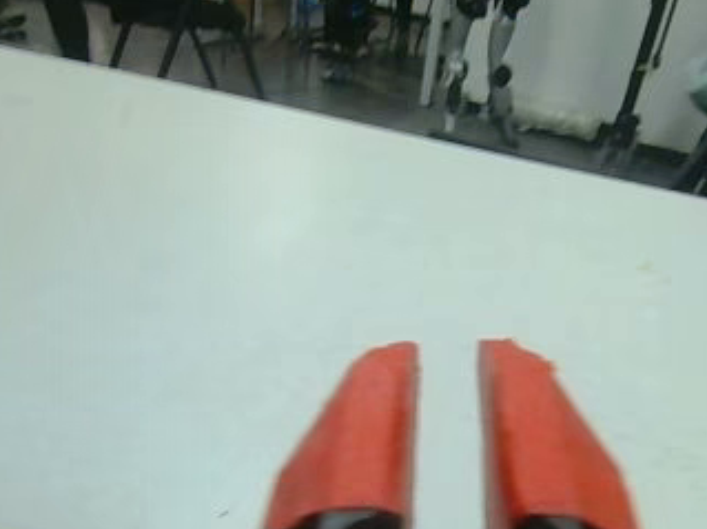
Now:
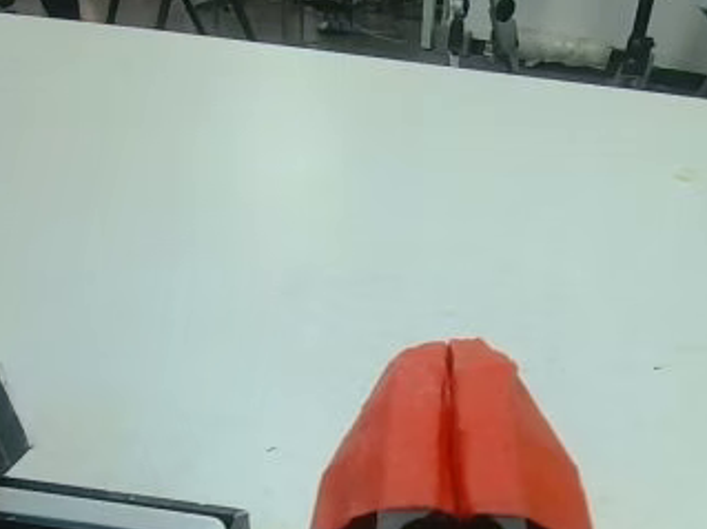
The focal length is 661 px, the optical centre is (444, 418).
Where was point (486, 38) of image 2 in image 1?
[482, 101]
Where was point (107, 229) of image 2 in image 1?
[90, 278]
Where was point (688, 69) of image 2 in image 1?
[671, 147]
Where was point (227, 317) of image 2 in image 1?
[197, 377]
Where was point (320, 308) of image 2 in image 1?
[288, 374]
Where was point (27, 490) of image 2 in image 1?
out of view
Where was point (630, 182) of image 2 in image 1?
[596, 269]
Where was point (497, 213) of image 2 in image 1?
[467, 290]
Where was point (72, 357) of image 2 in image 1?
[41, 407]
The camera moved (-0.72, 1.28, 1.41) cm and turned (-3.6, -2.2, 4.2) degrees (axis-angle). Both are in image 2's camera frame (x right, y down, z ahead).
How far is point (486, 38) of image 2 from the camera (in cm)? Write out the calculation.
Same point in image 1: (482, 101)
Lens distortion: small
With the camera's turn undone = (482, 101) rotated by (3.6, 2.2, -4.2) degrees = (483, 44)
Shift in y = 44 - 38 = 6 px, too small to triangulate
Depth: about 274.3 cm
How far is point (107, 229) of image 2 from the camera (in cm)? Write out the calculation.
Same point in image 1: (90, 278)
Lens distortion: small
With the camera's turn undone = (90, 278) rotated by (3.6, 2.2, -4.2) degrees = (107, 263)
Shift in y = 263 - 229 = 34 px
Pixels from centre = 263 - 418 = -155 px
Depth = (focal length * move down - pixels from centre * move ahead) / shift = (661 * 1.28 - (-155) * 1.41) / 34 = (846.08 - (-218.55)) / 34 = 1064.63 / 34 = 31.3 cm
